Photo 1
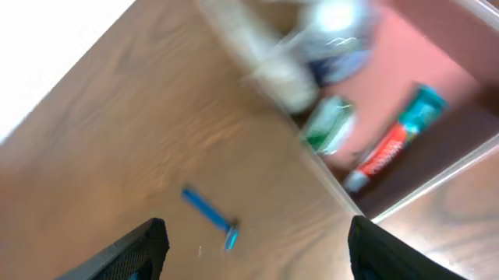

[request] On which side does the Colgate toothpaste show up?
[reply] Right
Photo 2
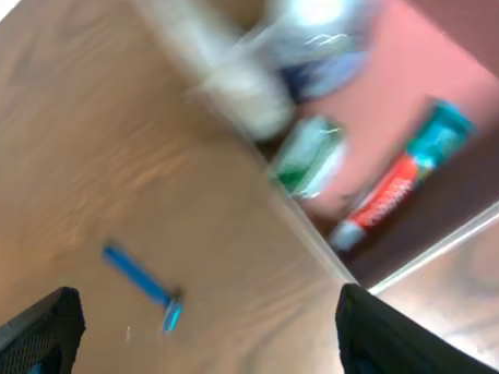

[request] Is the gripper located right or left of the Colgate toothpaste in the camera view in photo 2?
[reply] Left
